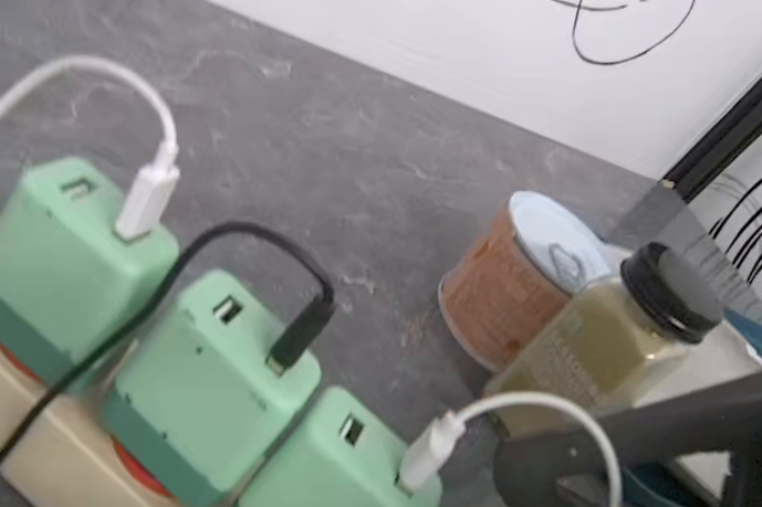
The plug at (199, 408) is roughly 5.2 cm across.
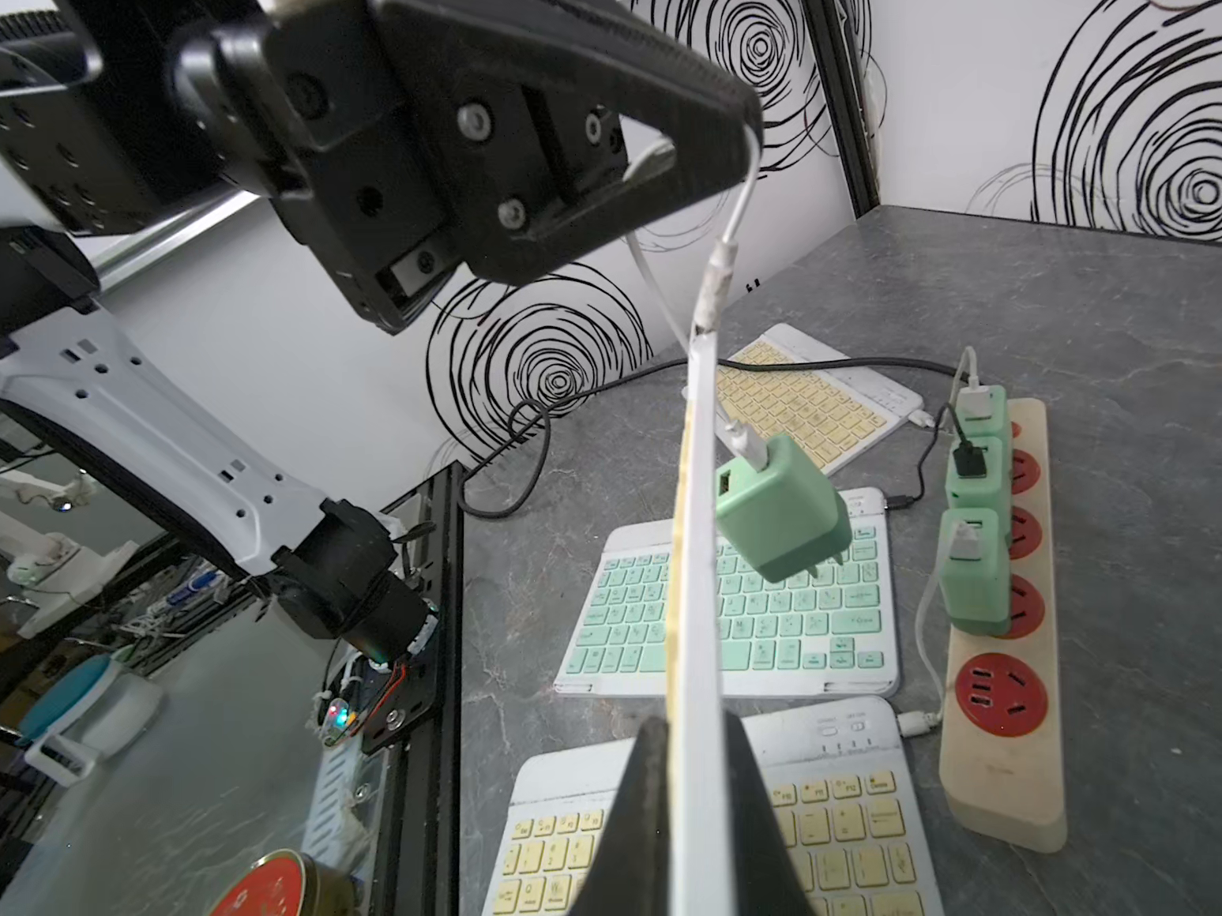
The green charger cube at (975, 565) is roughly 3.1 cm across.
